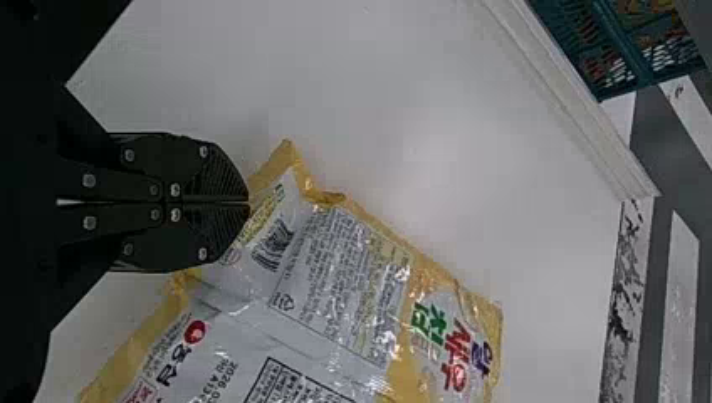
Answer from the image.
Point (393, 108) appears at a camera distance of 12.2 inches.
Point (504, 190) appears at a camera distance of 15.1 inches.
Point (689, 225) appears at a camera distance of 111.5 inches.
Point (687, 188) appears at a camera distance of 114.2 inches.
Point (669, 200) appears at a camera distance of 104.8 inches.
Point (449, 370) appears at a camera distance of 9.8 inches.
